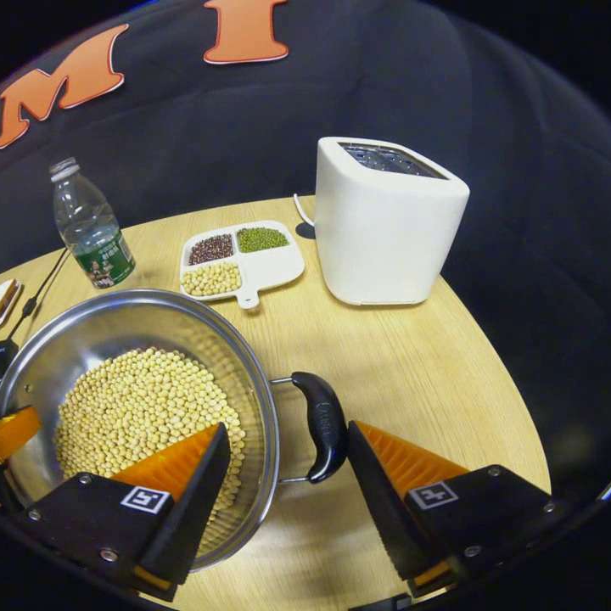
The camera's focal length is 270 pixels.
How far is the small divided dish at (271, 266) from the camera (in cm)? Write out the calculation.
Actual size ≈ 15.4 cm
Edge pixels: (177, 279), (301, 255)
Size in the image = sqrt((301 - 177)^2 + (279 - 255)^2) = 126 px
Distance = focal length * actual size / size in the image = 270 * 15.4 / 126 = 33.0 cm
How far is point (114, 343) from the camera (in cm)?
22.4
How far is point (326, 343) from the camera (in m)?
0.251
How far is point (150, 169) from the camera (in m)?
0.439
